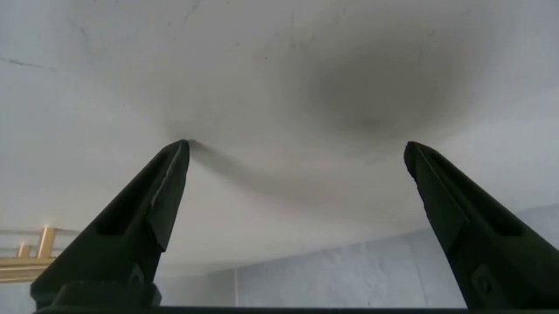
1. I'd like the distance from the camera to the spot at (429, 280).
52.4 centimeters.
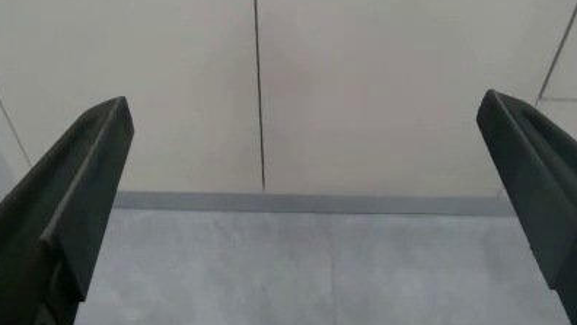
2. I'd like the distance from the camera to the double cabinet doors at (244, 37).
59.6 centimeters.
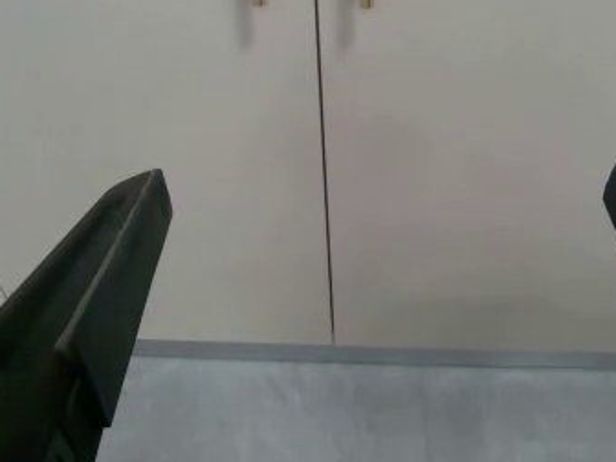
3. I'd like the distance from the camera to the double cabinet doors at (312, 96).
49.6 centimeters.
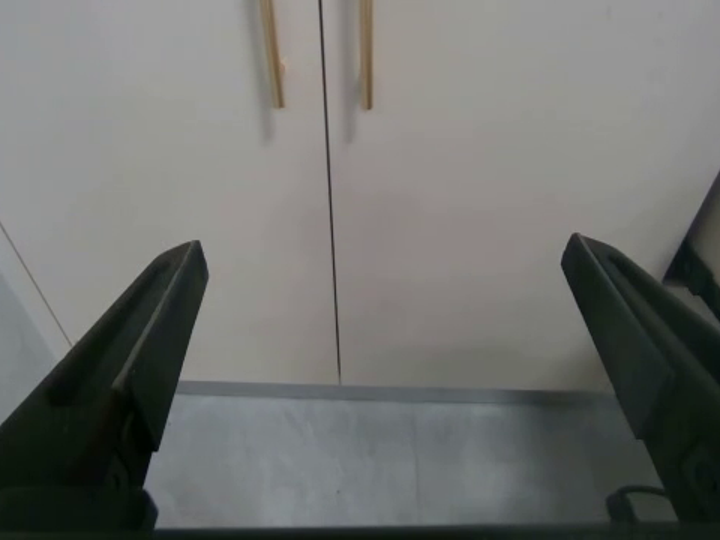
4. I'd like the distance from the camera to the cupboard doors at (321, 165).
48.8 centimeters.
